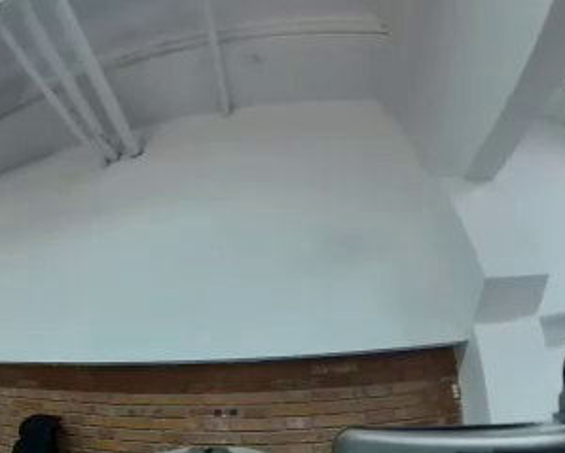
* **the point at (372, 321) depth value:** 120 centimeters
* **front-most of the point at (209, 173), the point at (452, 353):** the point at (452, 353)
* **farther from lens, the point at (99, 421) or the point at (10, 290):** the point at (10, 290)
* **depth reading for the point at (196, 381):** 111 centimeters
